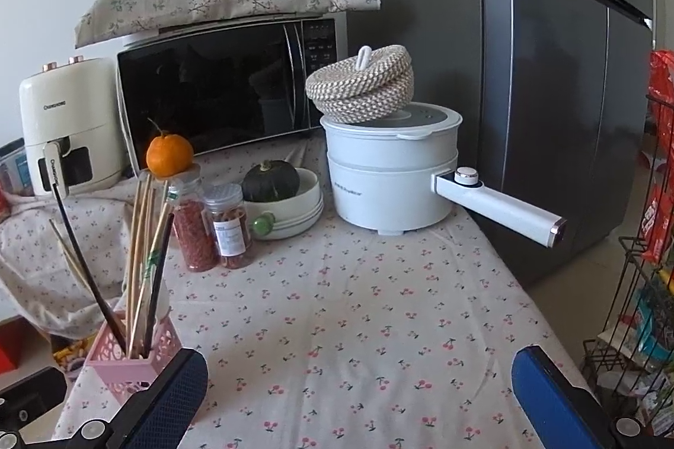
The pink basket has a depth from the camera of 26 cm.
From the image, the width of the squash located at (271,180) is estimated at 10 cm.
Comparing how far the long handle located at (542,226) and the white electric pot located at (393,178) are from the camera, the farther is the white electric pot.
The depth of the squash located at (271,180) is 57 cm.
